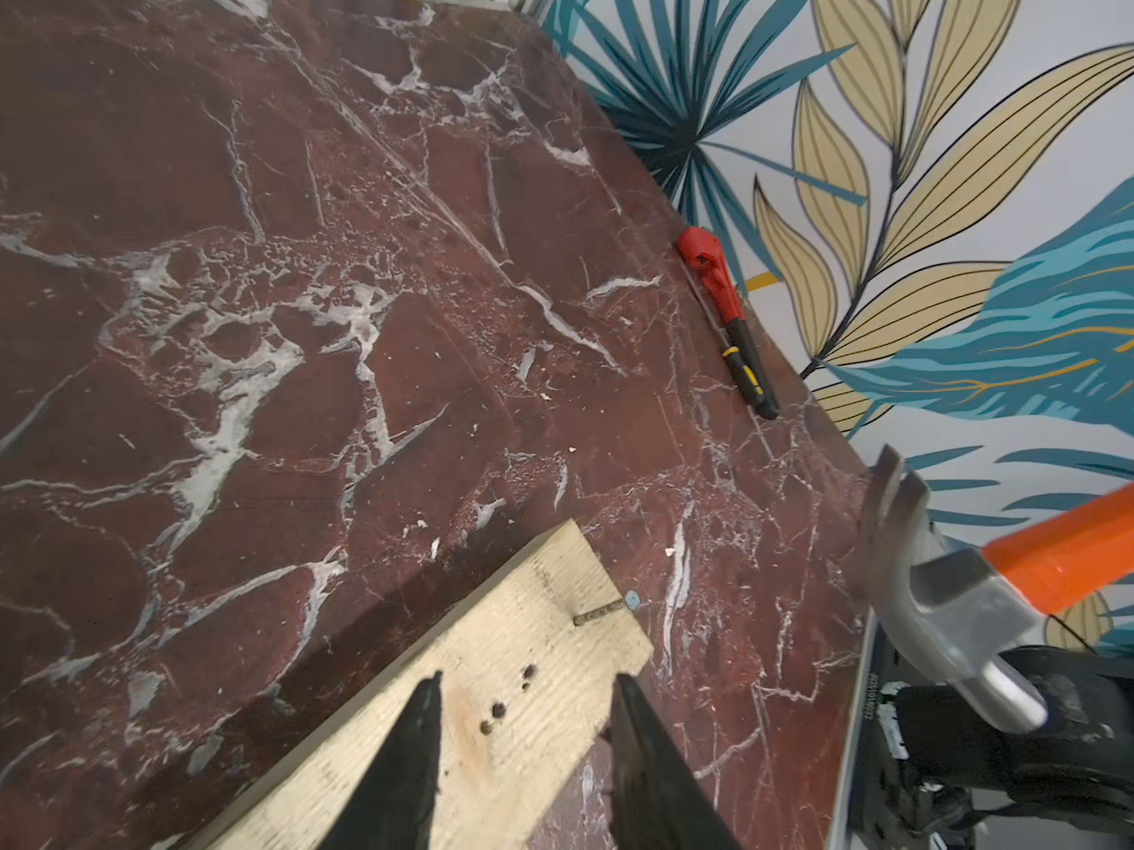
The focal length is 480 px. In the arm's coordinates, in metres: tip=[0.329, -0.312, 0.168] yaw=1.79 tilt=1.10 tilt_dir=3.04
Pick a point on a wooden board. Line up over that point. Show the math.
Wooden board: at (508, 630)
Where the gripper would land: (367, 710)
Offset right in the image ≈ 0.059 m
Offset up in the image ≈ 0.031 m
Image right, in the arm's axes = (cos(yaw), sin(yaw)) = (cos(1.79), sin(1.79)) = (-0.217, 0.976)
Image up, in the arm's axes = (-sin(yaw), cos(yaw)) = (-0.976, -0.217)
Move = offset right · image right + offset up · image up = 0.059 · (-0.217, 0.976) + 0.031 · (-0.976, -0.217) = (-0.043, 0.051) m
New position = tip + move = (0.329, -0.312) + (-0.043, 0.051) = (0.286, -0.261) m
Distance to move = √((-0.043)² + 0.051²) = 0.067 m
Lined up before moving (within 0.02 m)? 0.067 ≥ 0.02, so no
